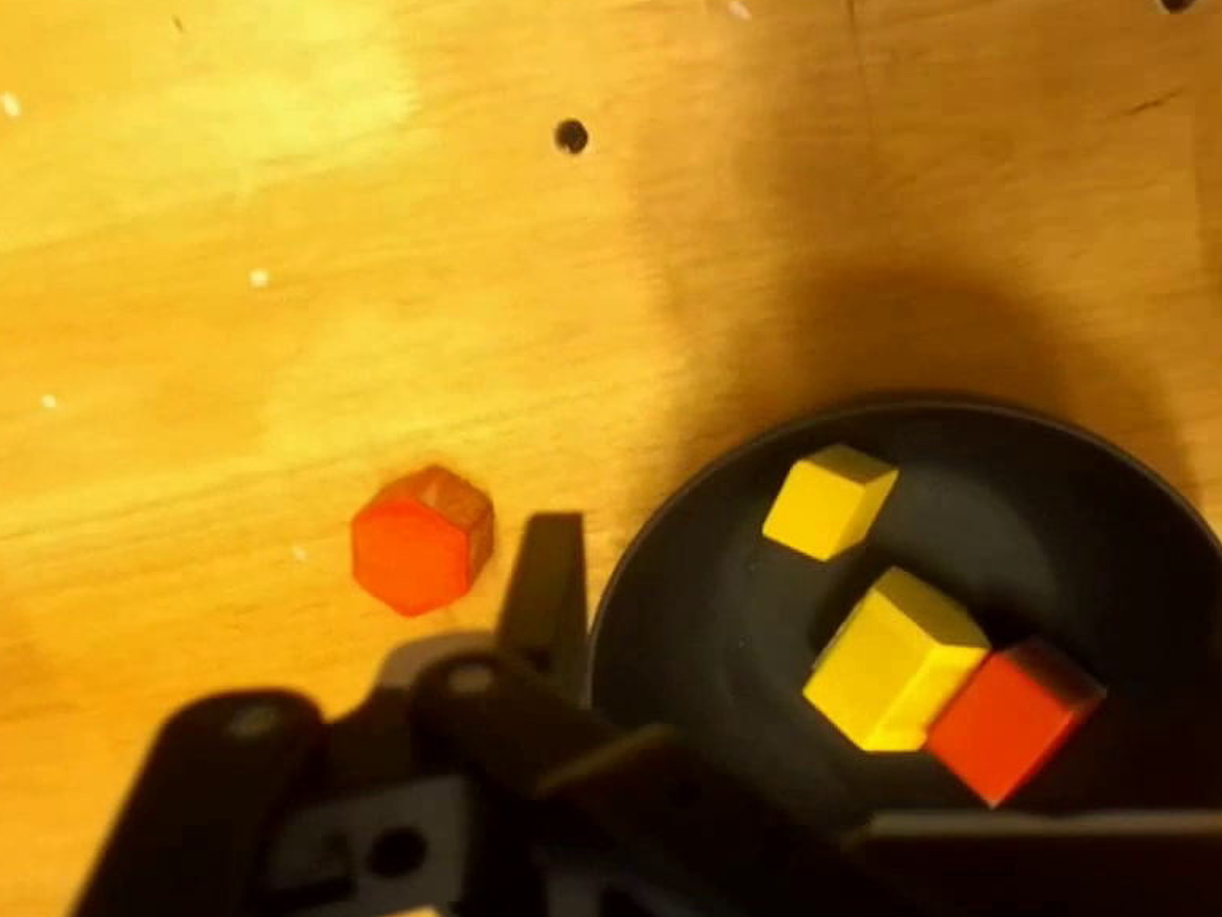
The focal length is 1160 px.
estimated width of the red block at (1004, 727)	0.030 m
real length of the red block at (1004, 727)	0.046 m
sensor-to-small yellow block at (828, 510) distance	0.313 m
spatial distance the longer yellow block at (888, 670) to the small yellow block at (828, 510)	0.047 m
